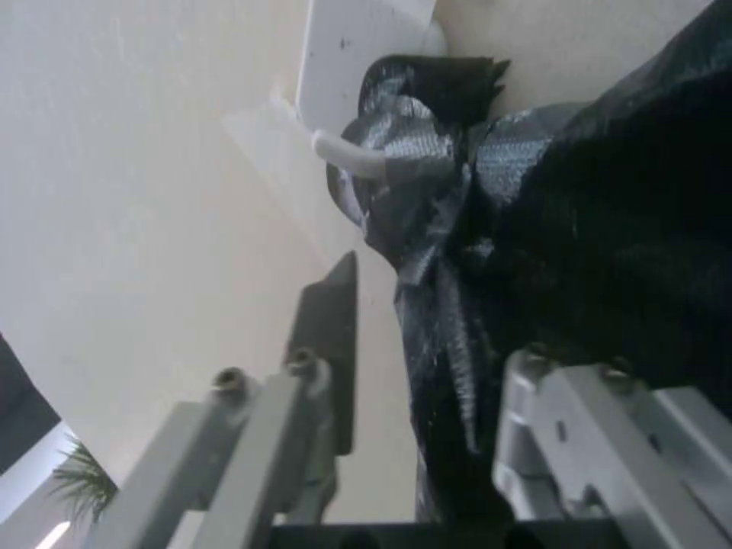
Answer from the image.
Which one's further back, the point at column 464, row 386 or the point at column 447, row 35?
The point at column 447, row 35.
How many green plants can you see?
You can see one green plant.
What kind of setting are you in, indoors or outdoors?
Indoors
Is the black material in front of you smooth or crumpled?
Crumpled
